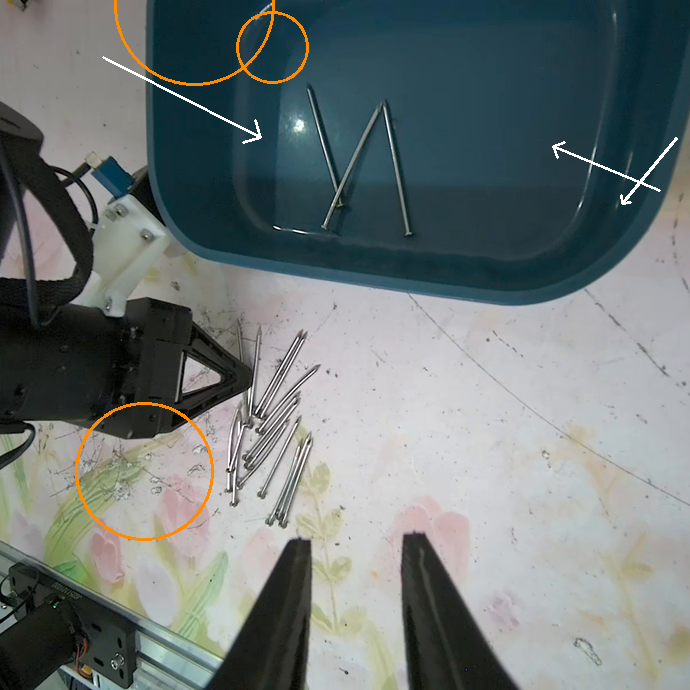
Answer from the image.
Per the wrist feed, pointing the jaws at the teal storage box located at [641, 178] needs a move up.
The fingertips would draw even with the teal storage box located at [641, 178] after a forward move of 9.3 cm.
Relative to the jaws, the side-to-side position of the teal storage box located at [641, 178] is 10.7 cm right.
